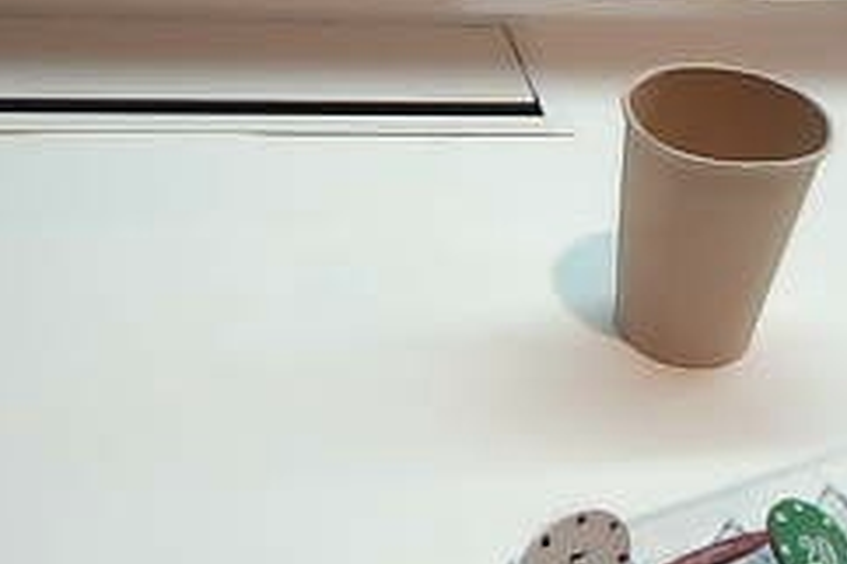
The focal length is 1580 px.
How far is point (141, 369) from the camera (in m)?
0.537
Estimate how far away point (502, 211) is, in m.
0.651
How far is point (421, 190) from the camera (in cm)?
65.9
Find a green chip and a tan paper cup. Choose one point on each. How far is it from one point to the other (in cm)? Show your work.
Green chip: pixel (813, 555), depth ≈ 48.0 cm
Tan paper cup: pixel (712, 208), depth ≈ 53.5 cm
Gap in the image plane ≈ 10.6 cm
Depth gap = 53.5 − 48.0 = 5.5 cm
Distance = √(gap in the image plane² + depth gap²) = √(10.6² + 5.5²) = 11.9 cm
